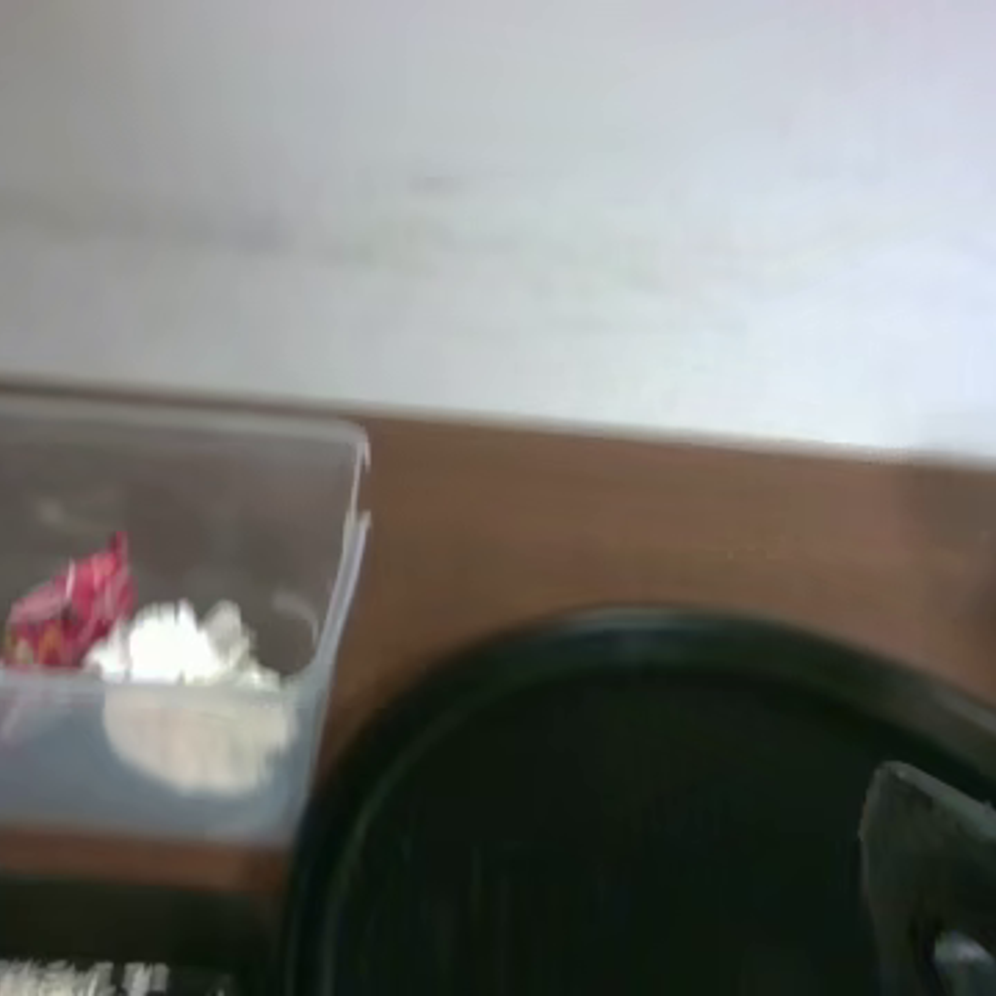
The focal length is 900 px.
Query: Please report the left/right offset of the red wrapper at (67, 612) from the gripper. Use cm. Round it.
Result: Left 17 cm
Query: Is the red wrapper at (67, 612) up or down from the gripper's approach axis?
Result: Down
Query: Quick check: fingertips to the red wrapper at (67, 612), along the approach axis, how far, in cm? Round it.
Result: Around 28 cm
